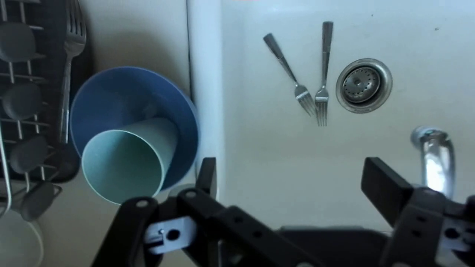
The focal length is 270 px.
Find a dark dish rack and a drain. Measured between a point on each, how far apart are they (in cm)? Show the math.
Dark dish rack: pixel (24, 100), depth: about 28.9 cm
Drain: pixel (362, 85), depth: about 57.6 cm
Offset across the image: about 49.2 cm
Depth offset = 57.6 - 28.9 = 28.7 cm
Distance = sqrt(offset across the image^2 + depth offset^2) = sqrt(49.2^2 + 28.7^2) = 57.0 cm
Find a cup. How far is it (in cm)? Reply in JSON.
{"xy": [159, 139], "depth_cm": 31.2}
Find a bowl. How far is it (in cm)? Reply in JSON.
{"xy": [114, 94], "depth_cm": 38.9}
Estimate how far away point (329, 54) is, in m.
0.545
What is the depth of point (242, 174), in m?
0.614
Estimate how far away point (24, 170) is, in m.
0.299
